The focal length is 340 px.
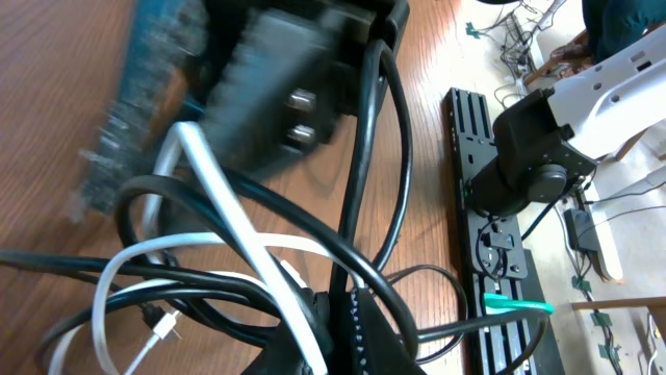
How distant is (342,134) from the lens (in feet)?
1.514

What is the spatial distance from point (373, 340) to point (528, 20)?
304.6cm

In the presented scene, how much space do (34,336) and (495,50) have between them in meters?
2.564

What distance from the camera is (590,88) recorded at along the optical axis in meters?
0.275

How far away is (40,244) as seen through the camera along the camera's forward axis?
0.317 meters

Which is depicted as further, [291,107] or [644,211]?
[644,211]

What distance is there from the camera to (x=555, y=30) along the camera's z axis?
230.7 cm

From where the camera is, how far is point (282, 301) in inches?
2.88

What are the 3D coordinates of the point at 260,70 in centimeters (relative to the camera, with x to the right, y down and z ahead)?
(-2.2, -3.5, 10.0)

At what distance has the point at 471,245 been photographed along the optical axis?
388 millimetres

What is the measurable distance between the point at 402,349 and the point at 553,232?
1.786 meters

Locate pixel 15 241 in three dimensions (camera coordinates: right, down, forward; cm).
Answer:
(-30.1, 5.0, 31.4)

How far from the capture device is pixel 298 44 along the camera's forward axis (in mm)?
97

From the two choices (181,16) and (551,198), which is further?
(551,198)

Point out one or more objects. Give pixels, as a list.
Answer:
- small white plug (161, 332)
- white cable (225, 219)

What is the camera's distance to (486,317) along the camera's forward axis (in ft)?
1.045

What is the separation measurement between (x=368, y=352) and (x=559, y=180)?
1.053 feet

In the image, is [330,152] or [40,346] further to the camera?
[330,152]
